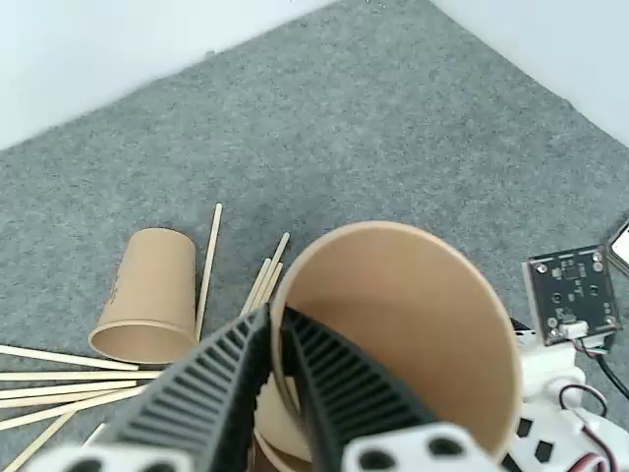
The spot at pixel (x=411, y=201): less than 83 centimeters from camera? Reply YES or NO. YES
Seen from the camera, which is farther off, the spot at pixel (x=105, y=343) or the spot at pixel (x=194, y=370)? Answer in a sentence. Between the spot at pixel (x=105, y=343) and the spot at pixel (x=194, y=370), the one lying at greater depth is the spot at pixel (x=105, y=343).
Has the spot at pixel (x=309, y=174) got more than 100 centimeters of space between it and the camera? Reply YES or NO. NO
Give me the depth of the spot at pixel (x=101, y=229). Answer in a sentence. The camera is separated from the spot at pixel (x=101, y=229) by 43.7 centimeters.
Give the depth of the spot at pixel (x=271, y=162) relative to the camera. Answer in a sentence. Looking through the camera, the spot at pixel (x=271, y=162) is about 48.8 centimeters away.
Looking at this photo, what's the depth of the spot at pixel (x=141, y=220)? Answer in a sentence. The camera sees the spot at pixel (x=141, y=220) at a depth of 44.6 centimeters.
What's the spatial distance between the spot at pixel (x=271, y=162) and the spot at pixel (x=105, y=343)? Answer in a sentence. distance from the spot at pixel (x=271, y=162) to the spot at pixel (x=105, y=343) is roughly 24.3 centimeters
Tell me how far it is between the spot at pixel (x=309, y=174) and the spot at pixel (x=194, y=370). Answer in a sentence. As the crow flies, the spot at pixel (x=309, y=174) to the spot at pixel (x=194, y=370) is 40.3 centimeters.
